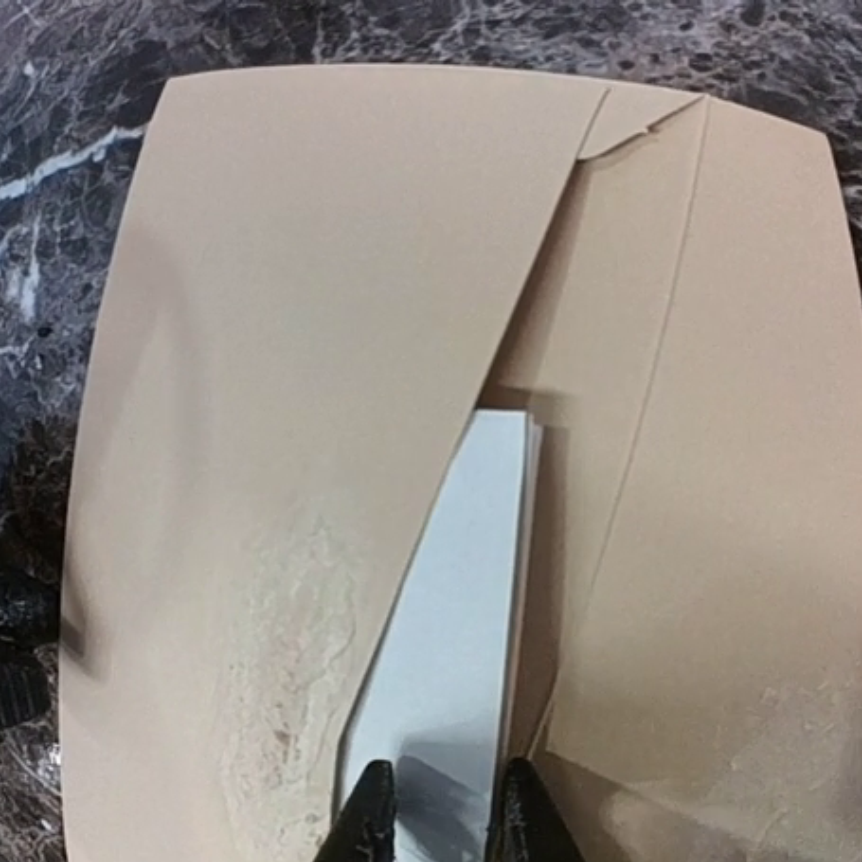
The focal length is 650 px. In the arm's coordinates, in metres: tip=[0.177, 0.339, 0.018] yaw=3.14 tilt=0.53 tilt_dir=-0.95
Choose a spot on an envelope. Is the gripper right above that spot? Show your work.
Envelope: at (368, 254)
Where the gripper would land: (454, 775)
Gap right in the picture ≈ -0.013 m
Gap up in the picture ≈ 0.084 m
Picture right, in the arm's axes = (cos(yaw), sin(yaw)) = (cos(3.14), sin(3.14)) = (-1.000, 0.002)
Picture up, in the arm's axes = (-sin(yaw), cos(yaw)) = (-0.002, -1.000)
Move = gap right × picture right + gap up × picture up = -0.013 × (-1.000, 0.002) + 0.084 × (-0.002, -1.000) = (0.013, -0.084) m
New position = tip + move = (0.177, 0.339) + (0.013, -0.084) = (0.190, 0.255) m
Length of the move = √(0.013² + (-0.084)²) = 0.085 m
Lined up (within 0.02 m)? 0.085 ≥ 0.02, so no
